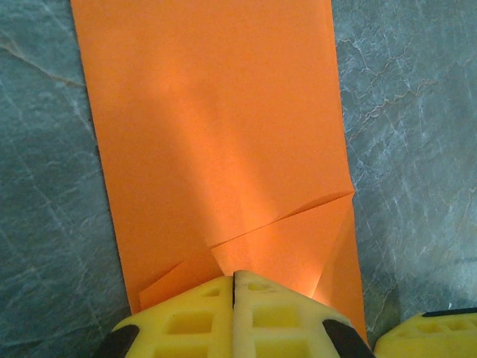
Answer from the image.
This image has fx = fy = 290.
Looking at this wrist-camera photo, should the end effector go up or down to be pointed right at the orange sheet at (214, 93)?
Up.

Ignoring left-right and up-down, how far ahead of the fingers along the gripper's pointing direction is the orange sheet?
1.0 inches.

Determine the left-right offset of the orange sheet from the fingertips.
0.3 inches left.

